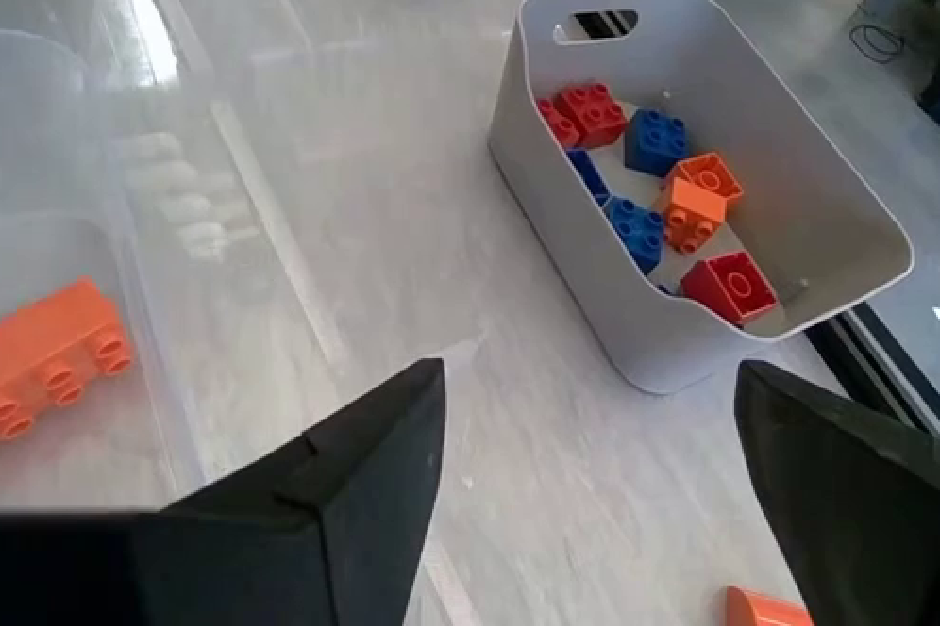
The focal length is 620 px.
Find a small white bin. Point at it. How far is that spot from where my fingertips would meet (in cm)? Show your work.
Where the fingertips would meet: pixel (590, 390), depth ≈ 10.9 cm
Small white bin: pixel (822, 236), depth ≈ 32.7 cm
Ahead = object depth − fingertip depth = 32.7 − 10.9 = 21.8 cm
Right of the fingertips ≈ 14.5 cm
Down from the fingertips ≈ -4.5 cm
Distance = √(ahead² + right² + down²) = √(21.8² + 14.5² + (-4.5)²) = 26.6 cm
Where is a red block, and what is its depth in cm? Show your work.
Pixel: (725, 283)
Edges: (706, 260), (746, 320)
Apparent size = √((746 − 706)² + (320 − 260)²) = 72 px
Real size ≈ 3.4 cm
Depth = focal length × real size ÷ apparent size = 620 × 3.4 ÷ 72 = 29.3 cm
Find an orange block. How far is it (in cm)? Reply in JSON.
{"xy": [12, 372], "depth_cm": 17.8}
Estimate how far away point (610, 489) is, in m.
0.267
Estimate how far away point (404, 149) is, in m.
0.325
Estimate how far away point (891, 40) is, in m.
2.546
